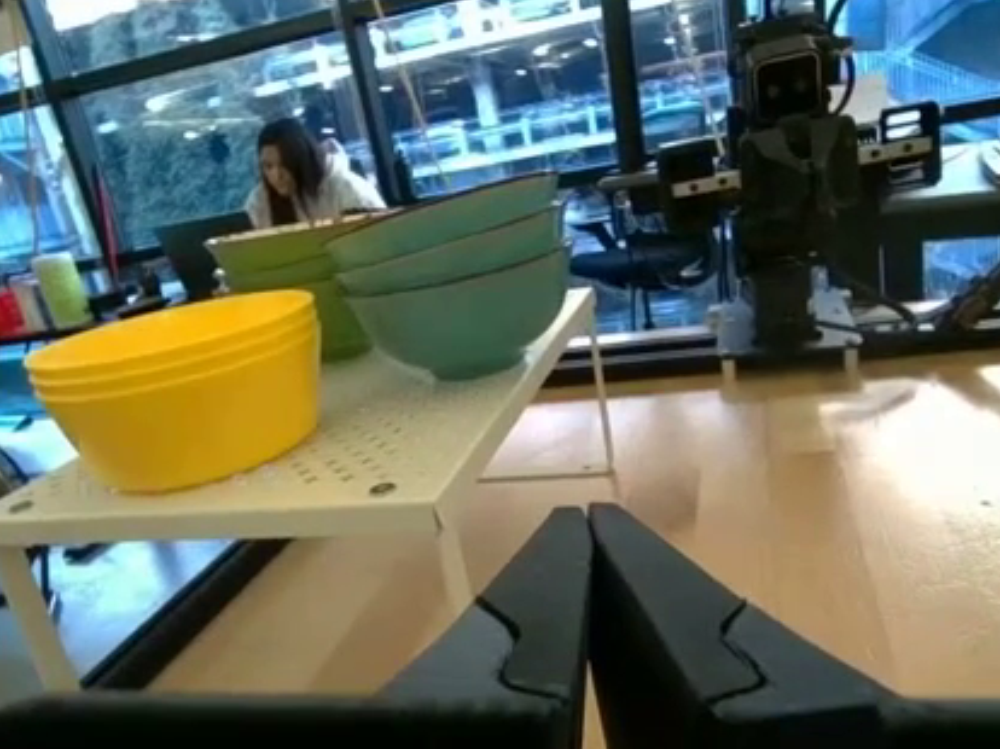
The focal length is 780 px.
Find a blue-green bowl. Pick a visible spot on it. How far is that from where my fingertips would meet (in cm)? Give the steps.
Where the fingertips would meet: at (589, 543), depth ≈ 11.0 cm
Blue-green bowl: at (496, 250), depth ≈ 33.8 cm
Forward = object depth - fingertip depth = 33.8 - 11.0 = 22.8 cm
Right of the fingertips ≈ -1.9 cm
Down from the fingertips ≈ -8.7 cm
Total distance = √(forward² + right² + down²) = √(22.8² + (-1.9)² + (-8.7)²) = 24.5 cm
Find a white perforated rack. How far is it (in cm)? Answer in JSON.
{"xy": [378, 474], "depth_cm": 29.2}
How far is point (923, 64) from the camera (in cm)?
277.7
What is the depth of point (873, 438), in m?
0.560
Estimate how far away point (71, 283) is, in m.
2.249
